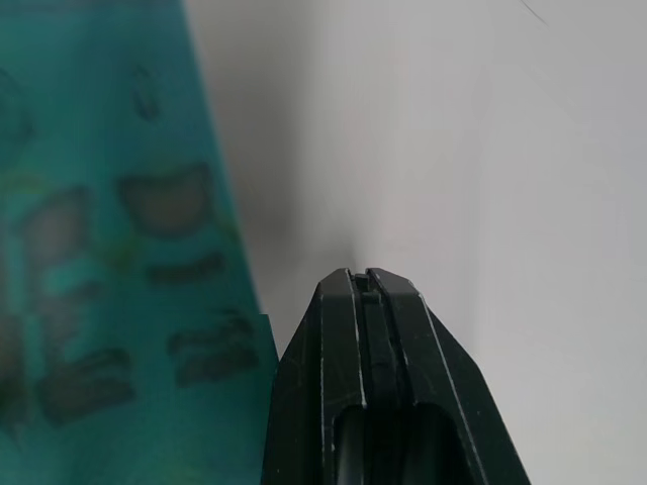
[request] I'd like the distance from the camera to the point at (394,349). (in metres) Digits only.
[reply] 0.066
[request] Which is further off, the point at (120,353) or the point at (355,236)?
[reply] point at (355,236)
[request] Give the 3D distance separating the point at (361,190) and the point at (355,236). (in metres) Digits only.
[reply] 0.014
